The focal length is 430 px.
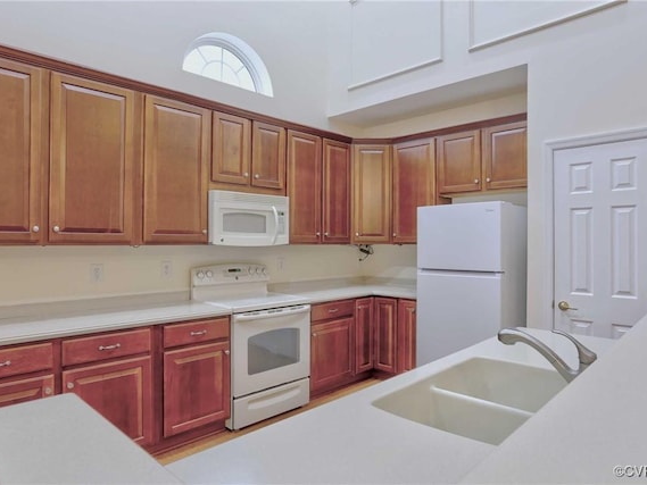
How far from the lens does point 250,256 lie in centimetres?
371

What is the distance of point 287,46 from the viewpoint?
160 inches

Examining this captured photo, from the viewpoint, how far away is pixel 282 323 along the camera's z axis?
3.11 m

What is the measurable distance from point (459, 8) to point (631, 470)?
12.4ft

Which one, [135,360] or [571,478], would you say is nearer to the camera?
[571,478]

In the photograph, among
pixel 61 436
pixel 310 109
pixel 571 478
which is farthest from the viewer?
pixel 310 109

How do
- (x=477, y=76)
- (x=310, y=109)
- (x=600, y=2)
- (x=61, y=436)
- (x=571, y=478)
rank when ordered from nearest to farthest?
(x=571, y=478) < (x=61, y=436) < (x=600, y=2) < (x=477, y=76) < (x=310, y=109)

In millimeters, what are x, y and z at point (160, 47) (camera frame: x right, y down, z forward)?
(-1223, -1471, 3209)

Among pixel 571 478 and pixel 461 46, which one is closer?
pixel 571 478

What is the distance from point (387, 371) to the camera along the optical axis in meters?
3.88

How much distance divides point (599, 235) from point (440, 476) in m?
2.53

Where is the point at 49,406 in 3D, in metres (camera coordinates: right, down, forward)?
(-0.48, 0.29, 0.75)

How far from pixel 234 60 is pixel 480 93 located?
2.16 meters

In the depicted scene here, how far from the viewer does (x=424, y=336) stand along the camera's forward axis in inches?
135

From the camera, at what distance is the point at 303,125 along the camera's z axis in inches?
145

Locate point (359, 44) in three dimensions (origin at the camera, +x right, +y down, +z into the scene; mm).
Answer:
(353, -1923, 4159)

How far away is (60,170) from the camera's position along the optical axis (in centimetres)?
237

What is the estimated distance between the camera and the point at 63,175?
2.38 metres

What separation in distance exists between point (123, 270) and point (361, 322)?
199 cm

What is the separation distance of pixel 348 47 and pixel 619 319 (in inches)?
130

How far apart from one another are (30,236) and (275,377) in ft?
5.83

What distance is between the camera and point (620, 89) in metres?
2.65

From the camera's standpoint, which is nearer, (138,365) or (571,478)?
(571,478)
